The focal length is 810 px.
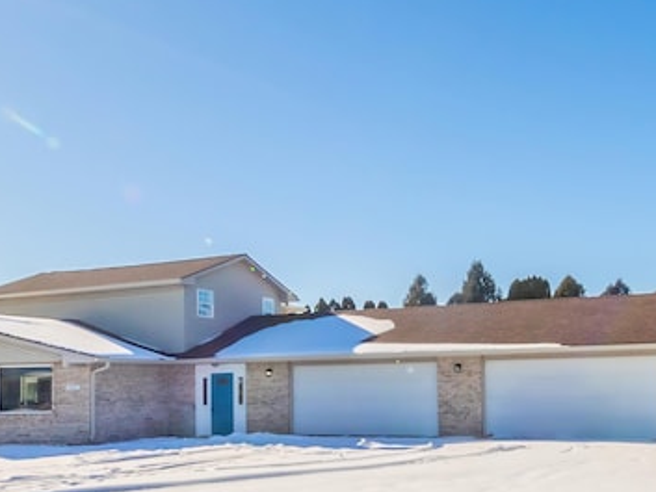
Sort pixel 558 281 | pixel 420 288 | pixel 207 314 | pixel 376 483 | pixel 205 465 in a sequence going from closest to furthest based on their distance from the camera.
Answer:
1. pixel 376 483
2. pixel 205 465
3. pixel 207 314
4. pixel 558 281
5. pixel 420 288

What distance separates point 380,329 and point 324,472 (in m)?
10.4

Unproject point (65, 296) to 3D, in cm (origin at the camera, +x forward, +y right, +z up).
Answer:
(2618, -842, -163)

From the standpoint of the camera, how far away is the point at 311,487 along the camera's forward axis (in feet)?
38.3

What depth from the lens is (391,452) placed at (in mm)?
17091

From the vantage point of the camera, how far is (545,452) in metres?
16.4

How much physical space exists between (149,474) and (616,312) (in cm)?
1376

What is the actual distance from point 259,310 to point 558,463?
15.4 metres

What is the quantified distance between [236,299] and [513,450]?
12465 millimetres

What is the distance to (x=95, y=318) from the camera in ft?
84.0

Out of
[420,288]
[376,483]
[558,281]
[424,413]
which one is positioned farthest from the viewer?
[420,288]

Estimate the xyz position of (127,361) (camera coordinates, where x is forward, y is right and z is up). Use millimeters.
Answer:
(21224, -5255, -3031)

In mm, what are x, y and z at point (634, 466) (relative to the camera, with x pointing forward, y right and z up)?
(13643, 5275, -3806)

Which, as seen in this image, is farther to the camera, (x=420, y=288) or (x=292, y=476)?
(x=420, y=288)

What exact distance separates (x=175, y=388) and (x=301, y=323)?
4623 millimetres

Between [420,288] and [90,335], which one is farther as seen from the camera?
[420,288]

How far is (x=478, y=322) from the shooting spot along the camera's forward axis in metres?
23.1

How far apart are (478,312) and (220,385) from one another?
7.92 m

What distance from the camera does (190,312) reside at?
24339 mm

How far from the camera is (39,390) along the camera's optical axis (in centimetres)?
2037

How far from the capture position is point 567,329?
824 inches

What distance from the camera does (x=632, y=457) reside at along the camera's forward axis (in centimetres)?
1514

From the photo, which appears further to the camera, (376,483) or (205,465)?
(205,465)
